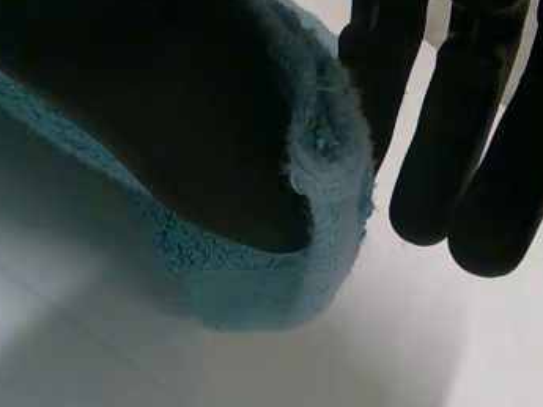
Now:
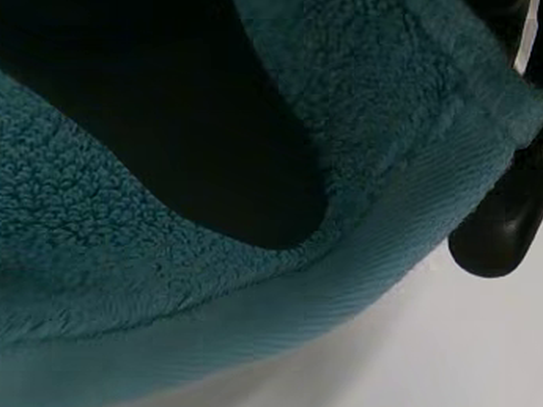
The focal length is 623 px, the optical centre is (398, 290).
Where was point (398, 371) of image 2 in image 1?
[510, 353]
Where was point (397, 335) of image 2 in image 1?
[494, 322]
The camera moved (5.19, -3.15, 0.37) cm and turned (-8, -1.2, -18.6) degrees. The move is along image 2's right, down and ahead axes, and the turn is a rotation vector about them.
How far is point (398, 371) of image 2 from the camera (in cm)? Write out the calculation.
In image 1: (510, 353)
Lens distortion: small
Without the rotation = (510, 353) rotated by (8, 1.2, 18.6) degrees = (510, 302)
Parallax in x = 510 - 398 = 112 px
Pixels from centre = 510 - 398 = 112 px
Depth = (focal length * move right - pixels from centre * move ahead) / parallax = (623 * 5.19 - 112 * 0.37) / 112 = (3233.37 - 41.44) / 112 = 3191.93 / 112 = 28.5 cm
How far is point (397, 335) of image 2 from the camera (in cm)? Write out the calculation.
In image 1: (494, 322)
Lens distortion: small
Without the rotation = (494, 322) rotated by (8, 1.2, 18.6) degrees = (506, 268)
Parallax in x = 506 - 397 = 109 px
Pixels from centre = 506 - 398 = 108 px
Depth = (focal length * move right - pixels from centre * move ahead) / parallax = (623 * 5.19 - 108 * 0.37) / 109 = (3233.37 - 39.96) / 109 = 3193.41 / 109 = 29.3 cm
